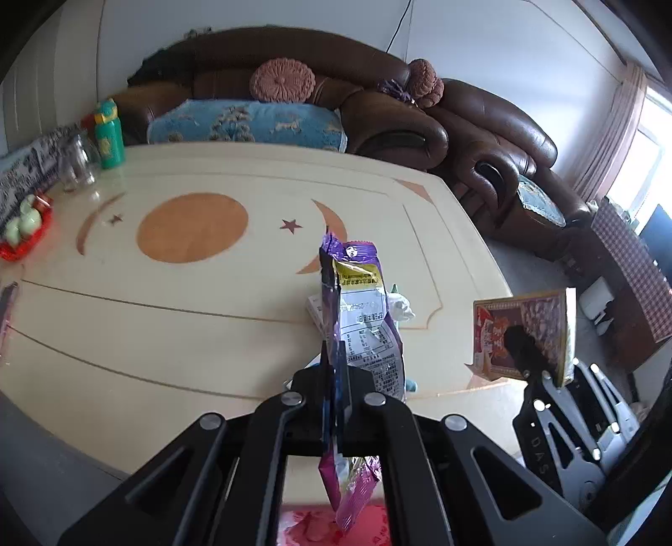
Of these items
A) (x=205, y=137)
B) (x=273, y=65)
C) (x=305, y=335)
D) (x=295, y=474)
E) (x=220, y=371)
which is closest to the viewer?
(x=295, y=474)

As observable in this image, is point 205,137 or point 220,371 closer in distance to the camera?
point 220,371

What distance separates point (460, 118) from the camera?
1.260 metres

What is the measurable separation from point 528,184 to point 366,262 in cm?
183.4

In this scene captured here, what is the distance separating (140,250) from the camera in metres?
0.330

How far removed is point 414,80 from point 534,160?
4.032 feet

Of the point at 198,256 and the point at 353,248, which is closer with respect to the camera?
the point at 353,248

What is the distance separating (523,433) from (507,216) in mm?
1566

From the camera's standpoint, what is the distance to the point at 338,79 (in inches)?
47.01

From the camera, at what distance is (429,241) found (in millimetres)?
492

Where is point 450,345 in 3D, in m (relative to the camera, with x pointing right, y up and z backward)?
(0.170, -0.091, -0.342)

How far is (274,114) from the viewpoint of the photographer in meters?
0.952

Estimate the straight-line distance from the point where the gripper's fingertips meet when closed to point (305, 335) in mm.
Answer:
185

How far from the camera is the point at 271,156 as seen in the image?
595 mm

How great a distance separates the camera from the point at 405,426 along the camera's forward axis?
0.214 ft

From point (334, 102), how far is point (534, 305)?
1.507 m

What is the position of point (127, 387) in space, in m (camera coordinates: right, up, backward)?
(-0.238, -0.119, -0.209)

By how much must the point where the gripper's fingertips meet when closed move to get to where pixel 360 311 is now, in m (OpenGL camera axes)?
(0.017, 0.018, -0.027)

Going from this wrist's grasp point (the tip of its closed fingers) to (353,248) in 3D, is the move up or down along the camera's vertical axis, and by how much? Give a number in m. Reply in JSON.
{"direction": "up", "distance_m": 0.057}

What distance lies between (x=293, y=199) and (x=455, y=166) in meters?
1.024

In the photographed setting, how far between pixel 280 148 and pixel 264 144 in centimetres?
5.4

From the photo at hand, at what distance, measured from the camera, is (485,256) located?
513 millimetres

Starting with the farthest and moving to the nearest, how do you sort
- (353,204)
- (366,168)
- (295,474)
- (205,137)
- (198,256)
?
(205,137) > (366,168) > (353,204) > (198,256) > (295,474)

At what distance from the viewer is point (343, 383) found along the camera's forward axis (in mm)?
91

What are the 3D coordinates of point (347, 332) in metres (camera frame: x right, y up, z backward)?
(0.008, -0.029, -0.150)

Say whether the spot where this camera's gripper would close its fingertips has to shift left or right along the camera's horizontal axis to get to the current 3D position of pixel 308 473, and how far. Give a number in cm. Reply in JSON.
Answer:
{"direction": "left", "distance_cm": 2.4}

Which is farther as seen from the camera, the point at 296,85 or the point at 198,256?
the point at 296,85
